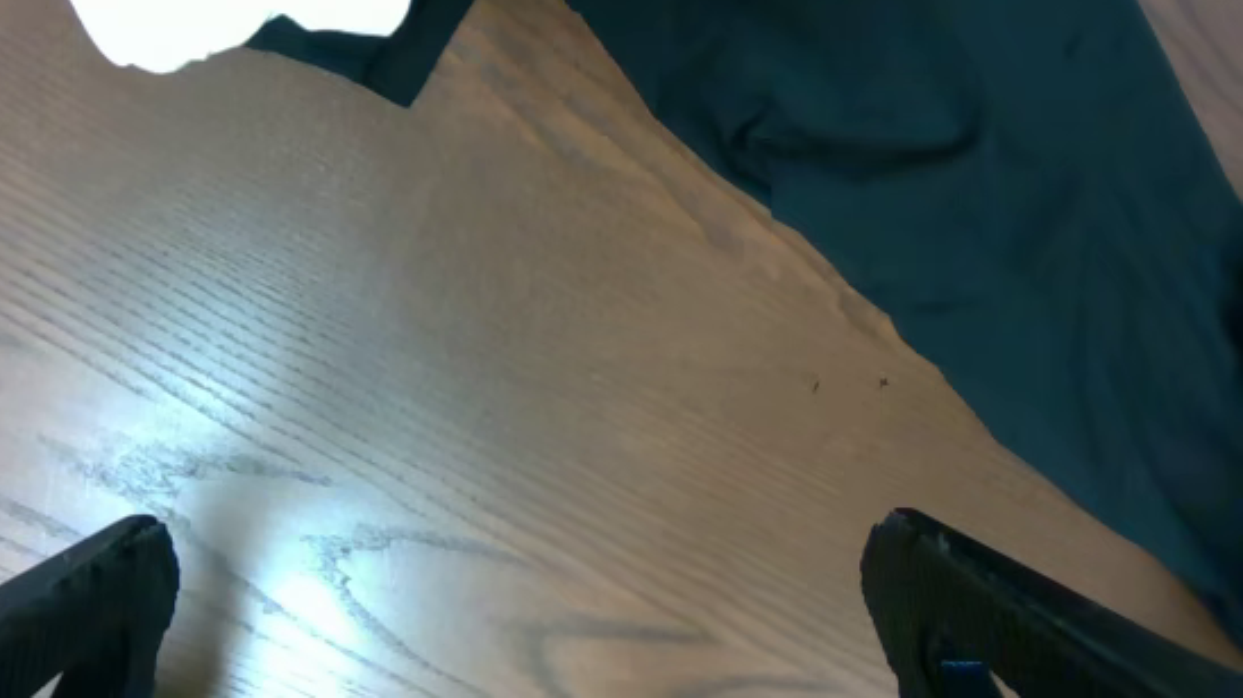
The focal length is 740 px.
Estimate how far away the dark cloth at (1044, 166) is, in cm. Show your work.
Real span ≈ 18.7 cm
Endpoints: (896, 323), (1158, 47)
Apparent span = √((1158 - 896)² + (323 - 47)²) = 381 px
Depth = focal length × real span / apparent span = 740 × 18.7 / 381 = 36.3 cm
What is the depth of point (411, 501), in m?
0.35
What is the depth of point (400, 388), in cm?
34.1
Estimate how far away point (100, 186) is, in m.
0.30
